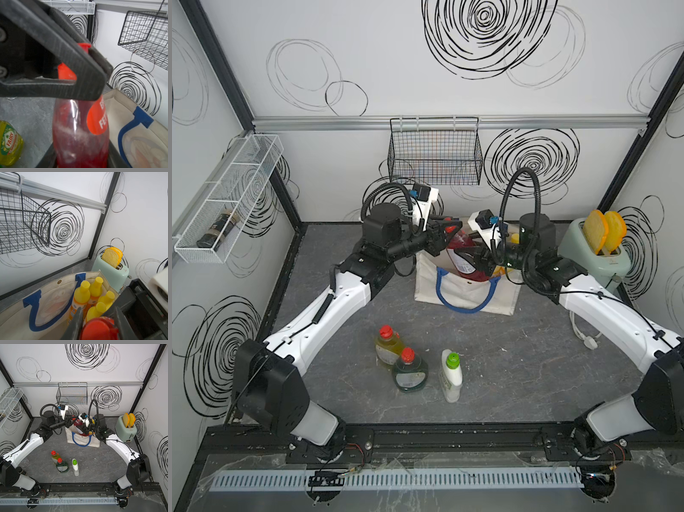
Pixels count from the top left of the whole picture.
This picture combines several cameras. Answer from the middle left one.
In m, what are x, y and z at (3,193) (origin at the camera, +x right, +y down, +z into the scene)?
(-0.220, -0.164, 0.302)

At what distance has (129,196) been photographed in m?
0.567

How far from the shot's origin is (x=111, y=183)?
0.607 meters

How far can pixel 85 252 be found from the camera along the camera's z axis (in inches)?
32.55

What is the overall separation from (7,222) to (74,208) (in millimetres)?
290

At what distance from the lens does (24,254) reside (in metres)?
0.474

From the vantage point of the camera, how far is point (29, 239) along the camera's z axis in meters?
0.454

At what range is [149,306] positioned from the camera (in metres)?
0.119

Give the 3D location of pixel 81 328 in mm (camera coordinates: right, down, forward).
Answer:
(-2, 57, 80)

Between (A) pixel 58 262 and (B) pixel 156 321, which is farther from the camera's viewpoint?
(A) pixel 58 262

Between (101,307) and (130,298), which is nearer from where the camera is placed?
(130,298)

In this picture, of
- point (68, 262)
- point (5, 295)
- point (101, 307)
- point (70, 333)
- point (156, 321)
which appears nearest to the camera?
point (70, 333)

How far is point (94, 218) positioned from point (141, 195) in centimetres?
32.2

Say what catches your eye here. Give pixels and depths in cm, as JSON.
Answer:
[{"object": "open white shopping bag", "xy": [8, 317], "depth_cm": 21.3}]

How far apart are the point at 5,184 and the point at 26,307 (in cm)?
30.0

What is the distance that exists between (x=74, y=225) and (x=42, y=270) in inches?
12.15

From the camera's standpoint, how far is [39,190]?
34.4 cm

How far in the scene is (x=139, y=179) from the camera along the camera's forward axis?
51.3cm
